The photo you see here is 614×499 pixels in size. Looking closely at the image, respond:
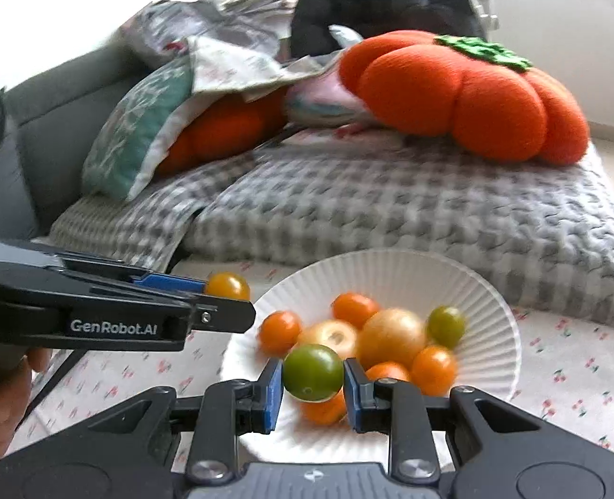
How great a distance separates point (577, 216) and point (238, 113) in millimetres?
537

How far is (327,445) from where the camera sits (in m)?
0.190

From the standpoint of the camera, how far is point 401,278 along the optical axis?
0.293 meters

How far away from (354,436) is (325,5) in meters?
1.188

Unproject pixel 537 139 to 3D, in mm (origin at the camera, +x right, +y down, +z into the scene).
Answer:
(249, -127, 311)

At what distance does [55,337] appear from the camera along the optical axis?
0.088 metres

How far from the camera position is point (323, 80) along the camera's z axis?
0.577 m

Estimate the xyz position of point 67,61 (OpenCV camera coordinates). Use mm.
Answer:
(-698, -574, 744)

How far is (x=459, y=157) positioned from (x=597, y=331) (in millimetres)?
260

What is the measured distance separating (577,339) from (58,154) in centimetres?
102.9

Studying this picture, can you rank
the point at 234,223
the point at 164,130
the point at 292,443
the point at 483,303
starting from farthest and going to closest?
the point at 164,130, the point at 234,223, the point at 483,303, the point at 292,443

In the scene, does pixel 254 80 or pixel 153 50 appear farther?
pixel 153 50

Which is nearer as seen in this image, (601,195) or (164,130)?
(601,195)

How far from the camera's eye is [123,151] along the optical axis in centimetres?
49.6

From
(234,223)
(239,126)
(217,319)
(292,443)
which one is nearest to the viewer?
(217,319)

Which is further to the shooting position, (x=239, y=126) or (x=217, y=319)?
(x=239, y=126)

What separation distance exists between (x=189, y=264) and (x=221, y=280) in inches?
10.95

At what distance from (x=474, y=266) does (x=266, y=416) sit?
0.837 ft

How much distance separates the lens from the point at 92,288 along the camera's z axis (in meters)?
0.110

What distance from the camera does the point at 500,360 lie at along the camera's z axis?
193mm

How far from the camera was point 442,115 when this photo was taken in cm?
34.6

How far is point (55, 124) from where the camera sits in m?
0.705

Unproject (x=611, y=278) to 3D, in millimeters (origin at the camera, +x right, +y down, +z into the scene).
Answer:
(263, 17, 219)
